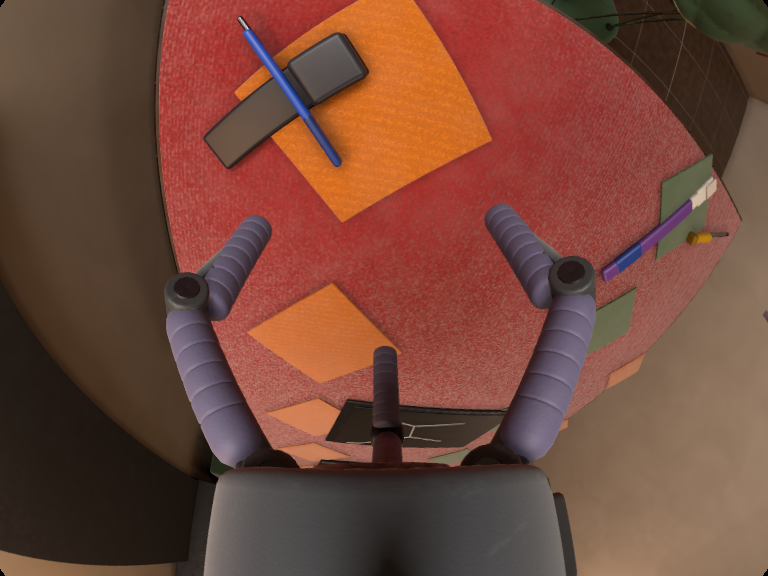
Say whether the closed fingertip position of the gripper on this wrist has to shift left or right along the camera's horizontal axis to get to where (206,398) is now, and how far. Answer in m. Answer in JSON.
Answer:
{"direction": "left", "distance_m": 0.038}

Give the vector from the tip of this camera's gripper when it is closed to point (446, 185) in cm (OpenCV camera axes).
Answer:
(6.3, -9.4, 13.5)

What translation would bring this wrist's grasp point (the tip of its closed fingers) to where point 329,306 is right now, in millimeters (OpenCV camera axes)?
(-67, 30, 229)

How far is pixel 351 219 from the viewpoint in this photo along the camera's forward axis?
0.938 feet

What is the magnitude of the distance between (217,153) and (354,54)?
0.499 ft

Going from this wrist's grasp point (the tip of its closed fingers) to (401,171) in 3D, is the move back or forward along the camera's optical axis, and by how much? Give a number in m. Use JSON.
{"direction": "forward", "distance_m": 0.120}

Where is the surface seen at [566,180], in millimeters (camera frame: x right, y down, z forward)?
(201, -119, 257)

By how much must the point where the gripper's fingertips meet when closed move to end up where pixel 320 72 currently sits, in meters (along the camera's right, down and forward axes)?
(-0.048, -0.161, 0.045)

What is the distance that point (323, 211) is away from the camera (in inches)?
10.95

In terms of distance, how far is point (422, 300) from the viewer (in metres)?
0.37

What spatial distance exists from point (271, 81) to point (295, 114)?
3.8cm

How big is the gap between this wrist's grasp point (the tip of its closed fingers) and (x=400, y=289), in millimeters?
223

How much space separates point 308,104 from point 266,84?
42mm

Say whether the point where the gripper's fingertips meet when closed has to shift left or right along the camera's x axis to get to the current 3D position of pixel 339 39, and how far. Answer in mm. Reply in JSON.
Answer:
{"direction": "left", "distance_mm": 32}

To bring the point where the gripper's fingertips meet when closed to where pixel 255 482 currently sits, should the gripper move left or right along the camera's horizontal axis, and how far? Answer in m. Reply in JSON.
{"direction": "left", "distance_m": 0.018}

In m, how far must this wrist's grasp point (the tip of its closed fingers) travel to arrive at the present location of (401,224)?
0.17

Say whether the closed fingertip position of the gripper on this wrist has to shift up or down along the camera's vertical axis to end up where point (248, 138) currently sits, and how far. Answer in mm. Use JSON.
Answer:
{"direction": "up", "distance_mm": 128}

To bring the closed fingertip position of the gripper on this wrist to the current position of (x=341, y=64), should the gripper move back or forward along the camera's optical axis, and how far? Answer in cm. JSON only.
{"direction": "forward", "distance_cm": 4.2}

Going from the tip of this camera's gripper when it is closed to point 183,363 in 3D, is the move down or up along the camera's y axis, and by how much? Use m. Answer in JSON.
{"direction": "down", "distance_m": 0.024}

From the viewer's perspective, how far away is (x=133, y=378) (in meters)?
0.83
